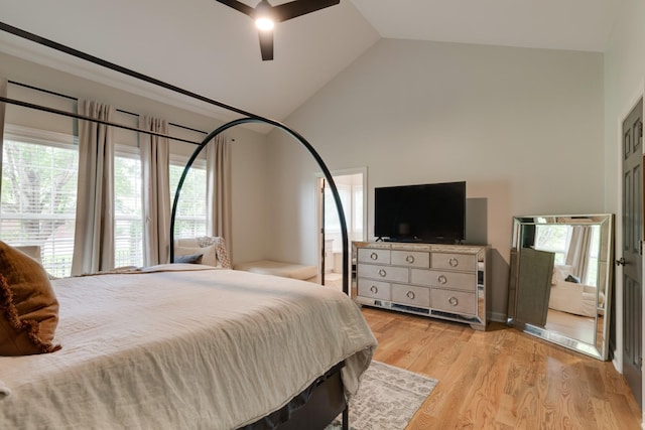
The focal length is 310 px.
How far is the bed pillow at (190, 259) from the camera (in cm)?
382.0
